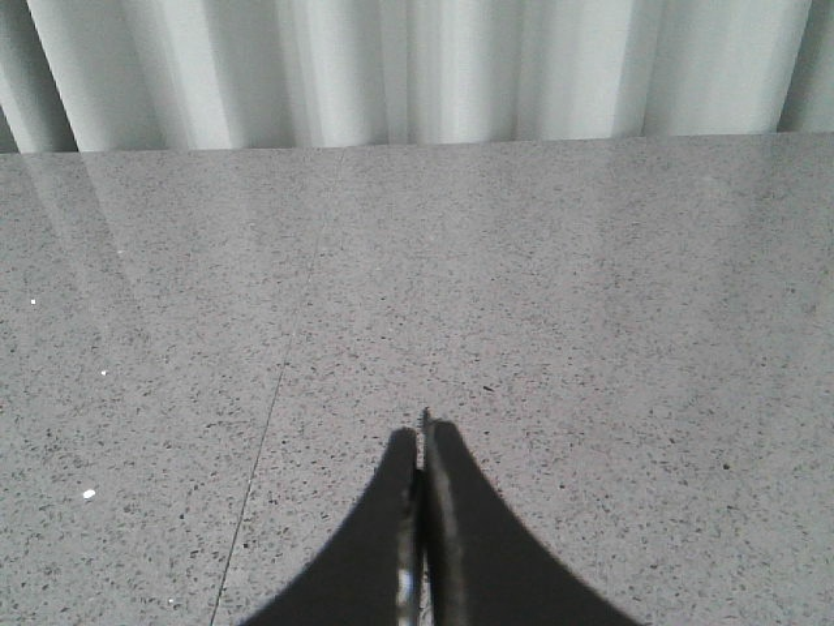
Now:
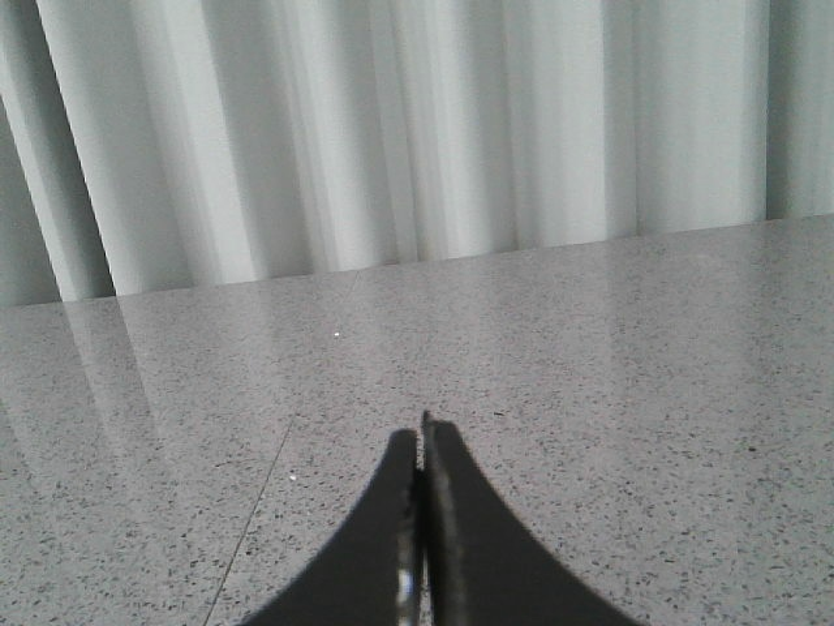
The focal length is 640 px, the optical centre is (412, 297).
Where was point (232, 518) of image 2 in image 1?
[228, 499]
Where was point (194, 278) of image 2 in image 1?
[164, 137]
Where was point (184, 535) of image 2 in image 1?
[182, 516]
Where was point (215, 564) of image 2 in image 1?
[215, 556]
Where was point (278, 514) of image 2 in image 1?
[272, 499]
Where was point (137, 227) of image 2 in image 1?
[96, 76]
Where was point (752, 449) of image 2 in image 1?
[726, 466]
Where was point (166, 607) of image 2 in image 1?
[171, 605]
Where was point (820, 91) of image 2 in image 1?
out of view
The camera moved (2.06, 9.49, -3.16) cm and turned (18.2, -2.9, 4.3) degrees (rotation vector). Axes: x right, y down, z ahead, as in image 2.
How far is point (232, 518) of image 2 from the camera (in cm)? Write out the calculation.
In image 1: (228, 499)
Lens distortion: small
Corrected for the turn = (228, 499) rotated by (-18.2, 2.9, -4.3) degrees = (260, 767)
Parallax in y = 767 - 518 = 249 px
Pixels from centre = 767 - 297 = 470 px
Depth = (focal length · move down - pixels from centre · move ahead) / parallax = (640 · 9.49 - 470 · (-3.16)) / 249 = (6073.6 - (-1485.2)) / 249 = 7558.8 / 249 = 30.4 cm
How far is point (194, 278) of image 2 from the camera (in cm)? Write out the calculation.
In image 1: (164, 137)
Lens distortion: small
Corrected for the turn = (164, 137) rotated by (-18.2, 2.9, -4.3) degrees = (203, 361)
Parallax in y = 361 - 278 = 83 px
Pixels from centre = 361 - 297 = 64 px
Depth = (focal length · move down - pixels from centre · move ahead) / parallax = (640 · 9.49 - 64 · (-3.16)) / 83 = (6073.6 - (-202.24)) / 83 = 6275.84 / 83 = 75.6 cm
